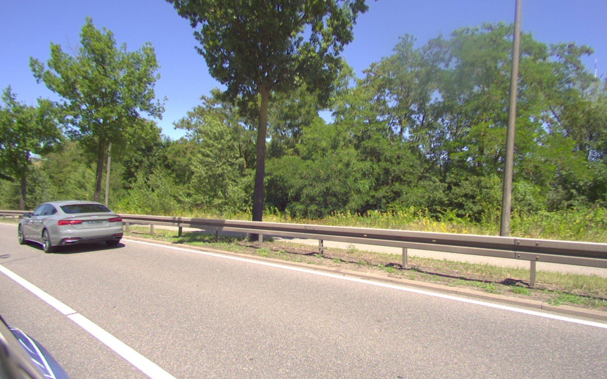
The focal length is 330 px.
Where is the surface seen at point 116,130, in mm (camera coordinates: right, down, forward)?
(-9664, -2988, 17094)

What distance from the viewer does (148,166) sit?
41.7 m

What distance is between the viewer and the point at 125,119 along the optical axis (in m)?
19.2

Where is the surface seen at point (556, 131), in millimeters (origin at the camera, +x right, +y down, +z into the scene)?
(13387, -2981, 17515)

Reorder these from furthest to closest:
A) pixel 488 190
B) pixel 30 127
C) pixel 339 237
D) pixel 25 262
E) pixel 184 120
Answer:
pixel 184 120 → pixel 30 127 → pixel 488 190 → pixel 25 262 → pixel 339 237

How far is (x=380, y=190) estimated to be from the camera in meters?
22.0

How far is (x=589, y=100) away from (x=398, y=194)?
12.8 metres

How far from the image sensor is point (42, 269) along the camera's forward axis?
6.87 metres

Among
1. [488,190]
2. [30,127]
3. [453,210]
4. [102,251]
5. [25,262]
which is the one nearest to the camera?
[25,262]

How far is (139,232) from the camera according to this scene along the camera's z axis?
8920mm

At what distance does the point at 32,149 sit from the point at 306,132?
20.2m

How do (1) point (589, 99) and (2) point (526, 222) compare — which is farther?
(1) point (589, 99)

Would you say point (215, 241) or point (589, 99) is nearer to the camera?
point (215, 241)

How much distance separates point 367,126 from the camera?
67.0 ft

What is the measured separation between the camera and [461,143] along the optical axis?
59.6ft

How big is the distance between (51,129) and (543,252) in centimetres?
2928

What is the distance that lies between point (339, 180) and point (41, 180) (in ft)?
122

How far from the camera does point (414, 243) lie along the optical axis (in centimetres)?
569

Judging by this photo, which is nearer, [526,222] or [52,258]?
[52,258]

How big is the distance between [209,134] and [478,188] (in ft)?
55.2

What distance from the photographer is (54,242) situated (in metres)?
8.40

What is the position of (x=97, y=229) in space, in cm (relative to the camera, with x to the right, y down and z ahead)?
(-504, 94, 806)

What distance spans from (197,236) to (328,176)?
9041 mm
